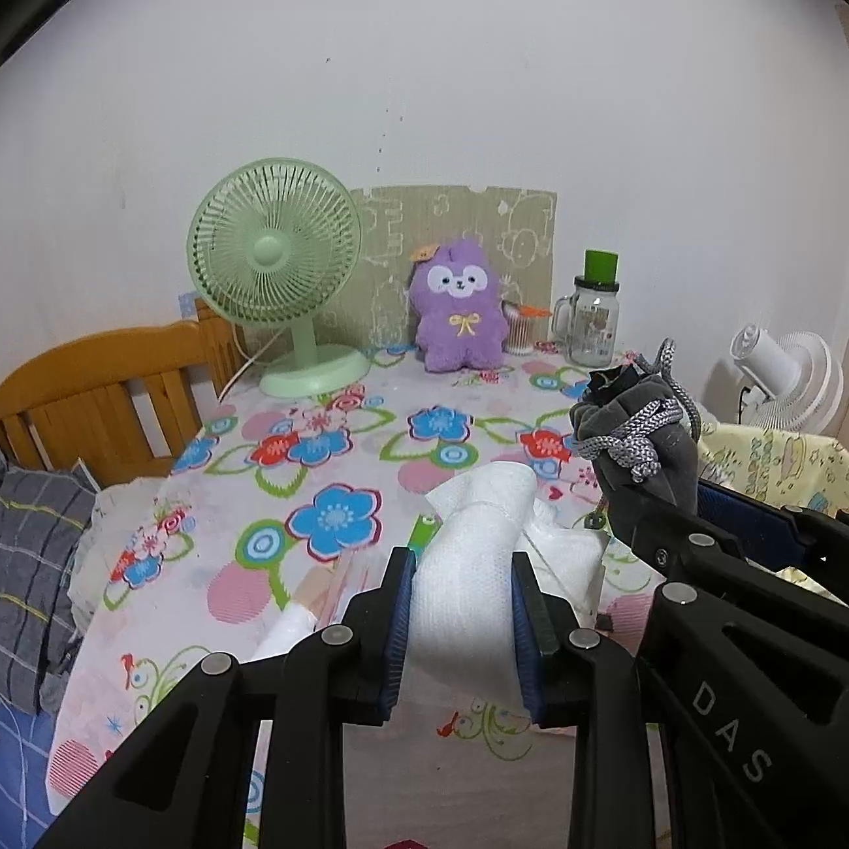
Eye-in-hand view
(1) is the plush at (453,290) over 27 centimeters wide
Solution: No.
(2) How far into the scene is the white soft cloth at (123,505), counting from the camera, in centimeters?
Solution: About 46.3 centimeters.
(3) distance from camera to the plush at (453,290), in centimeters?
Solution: About 56.3 centimeters.
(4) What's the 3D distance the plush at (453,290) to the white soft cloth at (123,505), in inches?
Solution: About 24.2 inches.
